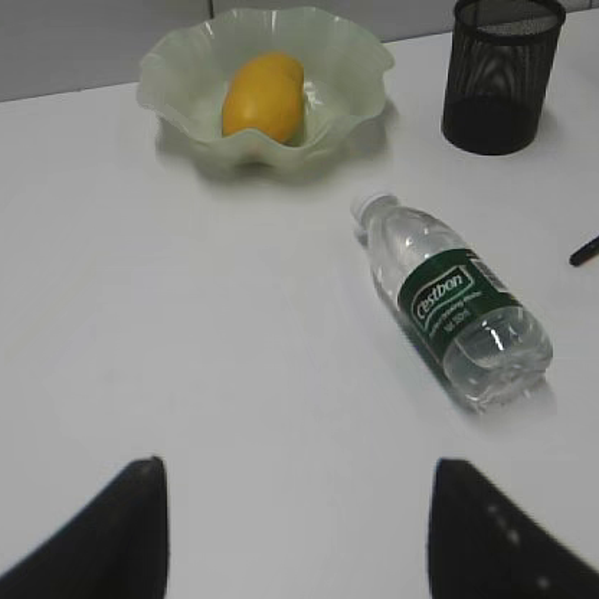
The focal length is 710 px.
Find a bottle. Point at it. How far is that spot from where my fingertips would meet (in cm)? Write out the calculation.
Where the fingertips would meet: at (294, 508), depth ≈ 12.0 cm
Bottle: at (490, 346), depth ≈ 39.4 cm
Ahead = object depth - fingertip depth = 39.4 - 12.0 = 27.4 cm
Right of the fingertips ≈ 11.4 cm
Down from the fingertips ≈ -1.8 cm
Distance = √(ahead² + right² + down²) = √(27.4² + 11.4² + (-1.8)²) = 29.7 cm
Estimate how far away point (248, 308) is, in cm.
48.2
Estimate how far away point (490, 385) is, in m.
0.405
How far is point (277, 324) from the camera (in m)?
0.471
